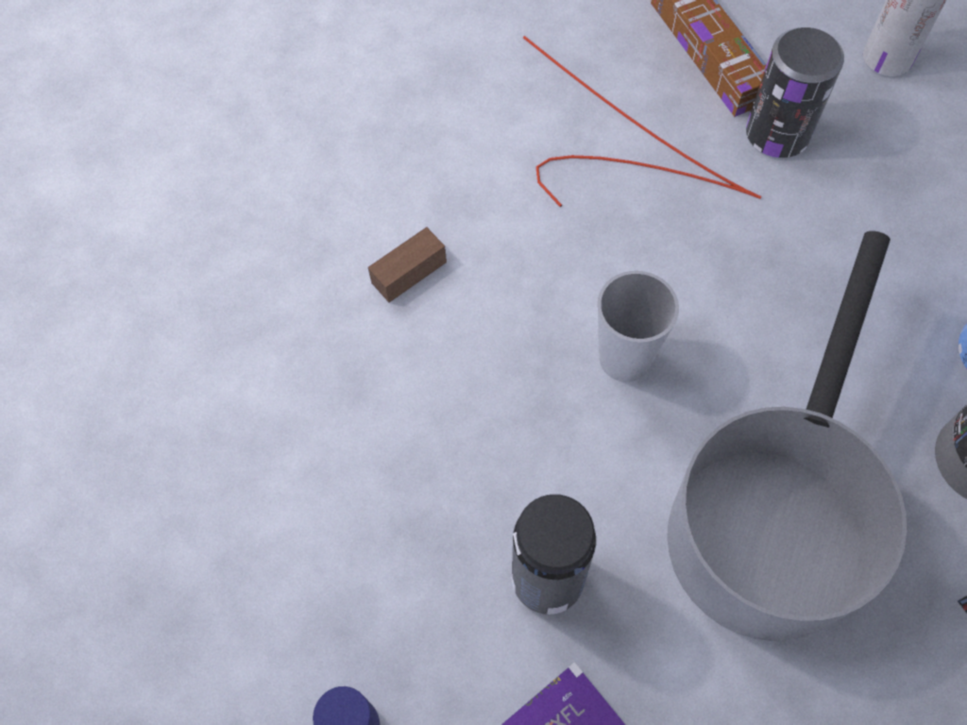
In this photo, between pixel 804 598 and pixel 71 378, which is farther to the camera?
pixel 71 378

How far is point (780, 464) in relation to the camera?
2.912 ft

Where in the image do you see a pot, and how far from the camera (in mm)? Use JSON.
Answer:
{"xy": [792, 502], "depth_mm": 873}

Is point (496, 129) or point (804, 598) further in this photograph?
point (496, 129)

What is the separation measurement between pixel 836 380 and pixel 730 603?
0.200m

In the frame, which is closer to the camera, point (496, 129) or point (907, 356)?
point (907, 356)

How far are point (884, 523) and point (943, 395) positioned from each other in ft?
0.584

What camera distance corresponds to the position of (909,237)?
38.97 inches

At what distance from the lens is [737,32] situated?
105.6 cm

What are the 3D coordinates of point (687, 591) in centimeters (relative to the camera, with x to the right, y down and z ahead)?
(16.9, 19.0, 84.0)

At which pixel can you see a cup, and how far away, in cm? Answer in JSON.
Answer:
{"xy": [636, 317], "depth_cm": 91.6}

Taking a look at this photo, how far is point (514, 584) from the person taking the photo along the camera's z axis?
2.706 ft

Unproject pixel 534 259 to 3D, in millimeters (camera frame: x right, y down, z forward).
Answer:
(49, -101, 987)

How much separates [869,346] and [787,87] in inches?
9.95

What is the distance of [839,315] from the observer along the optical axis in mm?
836

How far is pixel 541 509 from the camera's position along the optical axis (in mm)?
728

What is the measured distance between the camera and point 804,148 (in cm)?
102.7

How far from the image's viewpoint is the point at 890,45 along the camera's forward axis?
1036 millimetres

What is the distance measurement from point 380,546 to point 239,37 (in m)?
0.600
